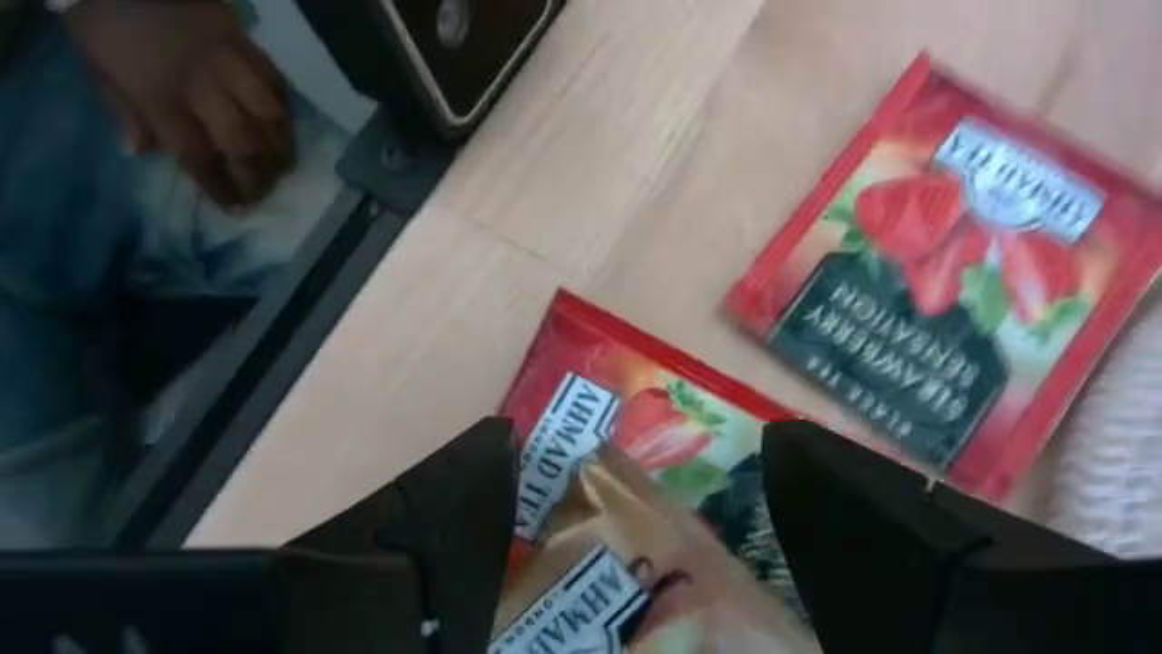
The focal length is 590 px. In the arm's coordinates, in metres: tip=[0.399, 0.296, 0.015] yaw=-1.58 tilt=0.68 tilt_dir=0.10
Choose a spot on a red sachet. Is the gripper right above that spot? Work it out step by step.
Red sachet: at (620, 438)
Going straight down, the gripper lands at: (640, 430)
Error right in the picture ≈ -0.004 m
Error up in the picture ≈ -0.002 m
Picture right, in the arm's axes = (cos(yaw), sin(yaw)) = (cos(-1.58), sin(-1.58)) = (-0.009, -1.000)
Picture up, in the arm's axes = (-sin(yaw), cos(yaw)) = (1.000, -0.009)
Move = error right * picture right + error up * picture up = -0.004 * (-0.009, -1.000) + (-0.002) * (1.000, -0.009) = (-0.002, 0.004) m
Goal = tip + move = (0.399, 0.296) + (-0.002, 0.004) = (0.397, 0.300) m
Distance to move = sqrt((-0.002)^2 + 0.004^2) = 0.004 m
Lined up (within 0.02 m)? 0.004 < 0.02, so yes
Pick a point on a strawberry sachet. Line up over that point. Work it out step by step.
Strawberry sachet: at (945, 273)
Going straight down, the gripper lands at: (640, 430)
Error right in the picture ≈ 0.062 m
Error up in the picture ≈ 0.031 m
Picture right, in the arm's axes = (cos(yaw), sin(yaw)) = (cos(-1.58), sin(-1.58)) = (-0.009, -1.000)
Picture up, in the arm's axes = (-sin(yaw), cos(yaw)) = (1.000, -0.009)
Move = error right * picture right + error up * picture up = 0.062 * (-0.009, -1.000) + 0.031 * (1.000, -0.009) = (0.030, -0.062) m
Goal = tip + move = (0.399, 0.296) + (0.030, -0.062) = (0.429, 0.234) m
Distance to move = sqrt(0.030^2 + (-0.062)^2) = 0.069 m
Lined up already (within 0.02 m)? 0.069 >= 0.02, so no
